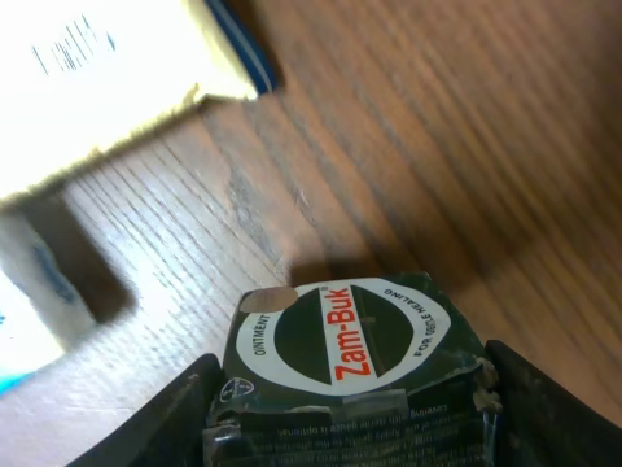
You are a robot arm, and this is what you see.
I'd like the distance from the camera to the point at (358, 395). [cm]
Approx. 7.3 cm.
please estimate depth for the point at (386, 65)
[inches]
Approx. 5.7 in.
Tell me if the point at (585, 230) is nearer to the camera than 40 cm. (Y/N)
Y.
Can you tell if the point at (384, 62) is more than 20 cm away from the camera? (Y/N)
N.
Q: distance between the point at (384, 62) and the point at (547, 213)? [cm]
Approx. 8.0 cm.
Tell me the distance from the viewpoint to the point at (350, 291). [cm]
Approx. 10.6 cm.
